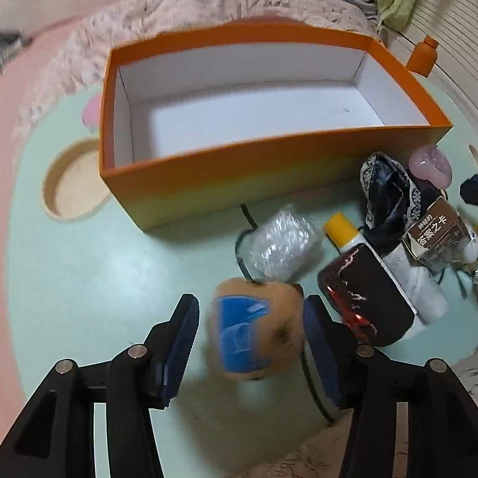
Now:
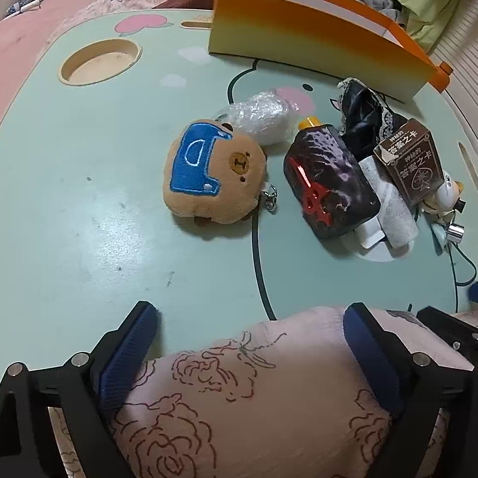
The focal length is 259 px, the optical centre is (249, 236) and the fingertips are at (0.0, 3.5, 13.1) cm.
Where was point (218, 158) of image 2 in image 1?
[264, 338]
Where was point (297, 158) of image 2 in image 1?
[333, 288]
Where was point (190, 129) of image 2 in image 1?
[224, 306]
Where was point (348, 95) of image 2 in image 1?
[374, 182]
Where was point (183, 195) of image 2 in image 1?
[240, 374]
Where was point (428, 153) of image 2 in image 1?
[456, 232]
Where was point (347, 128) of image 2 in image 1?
[375, 220]
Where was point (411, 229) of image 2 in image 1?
[442, 307]
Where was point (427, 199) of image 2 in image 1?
[452, 254]
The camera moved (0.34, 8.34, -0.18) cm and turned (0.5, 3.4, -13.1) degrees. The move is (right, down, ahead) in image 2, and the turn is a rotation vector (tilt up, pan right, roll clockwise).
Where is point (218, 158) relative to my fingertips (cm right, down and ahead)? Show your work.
Match in image 1: (264, 338)
Lens distortion: small
Corrected for the turn = (264, 338) rotated by (-0.5, -3.4, 13.1) degrees = (225, 340)
Disparity in y = 340 − 158 = 182 px
Pixels from centre = 340 − 236 = 104 px
Depth = (focal length × move down − pixels from centre × move ahead) / disparity = (259 × 8.34 − 104 × (-0.18)) / 182 = (2160.06 − (-18.72)) / 182 = 2178.78 / 182 = 12.0 cm
Right of the camera = (x − centre x) × depth / focal length = (218 − 249) × 12.0 / 259 = -1.4 cm
Down from the camera = (y − centre y) × depth / focal length = (158 − 236) × 12.0 / 259 = -3.6 cm
From the fingertips = (right, down, depth) − fingertips = (-1.4, -3.6, 12.0) − (0.0, 3.5, 13.1) = (-1.4, -7.1, -1.1) cm
Between the fingers? no
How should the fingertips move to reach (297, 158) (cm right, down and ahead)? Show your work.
Match in image 1: (333, 288)
Lens distortion: small
Corrected for the turn = (333, 288) rotated by (-0.5, -3.4, 13.1) degrees = (303, 305)
Disparity in y = 305 − 158 = 147 px
Pixels from centre = 305 − 236 = 69 px
Depth = (focal length × move down − pixels from centre × move ahead) / disparity = (259 × 8.34 − 69 × (-0.18)) / 147 = (2160.06 − (-12.42)) / 147 = 2172.48 / 147 = 14.8 cm
Right of the camera ≈ 2.9 cm
Down from the camera ≈ -4.7 cm
From the fingertips = (right, down, depth) − fingertips = (2.9, -4.7, 14.8) − (0.0, 3.5, 13.1) = (2.9, -8.2, 1.7) cm
Between the fingers? no
